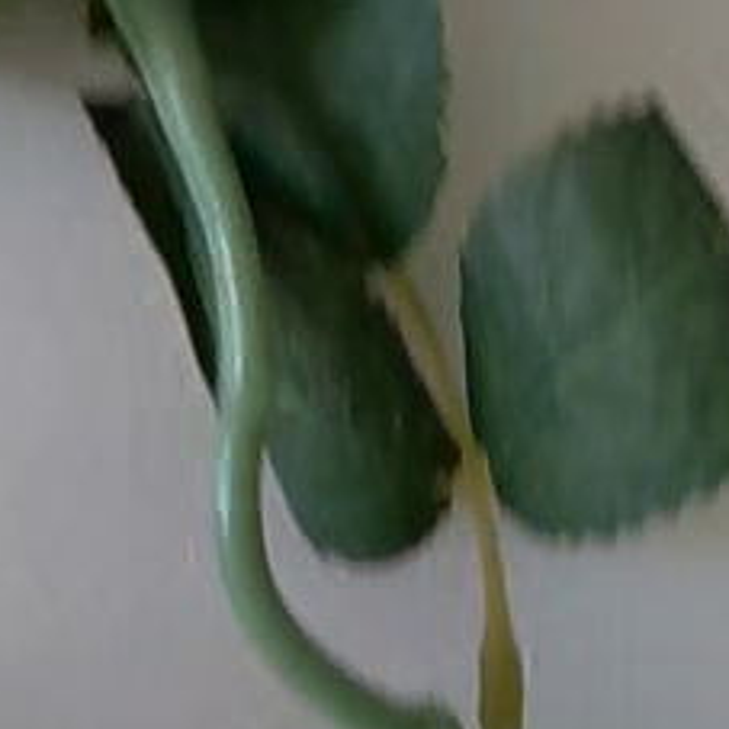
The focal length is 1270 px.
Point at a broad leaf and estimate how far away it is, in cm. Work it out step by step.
Pixel: (611, 335)
Edge pixels: (510, 178), (696, 493)
Size in pixels = √((696 - 510)² + (493 - 178)²) = 366 px
Actual size ≈ 3.1 cm
Depth = focal length · actual size / size in pixels = 1270 · 3.1 / 366 = 10.8 cm
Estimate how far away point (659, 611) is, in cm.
14.3
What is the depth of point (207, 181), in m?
0.112
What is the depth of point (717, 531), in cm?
14.7
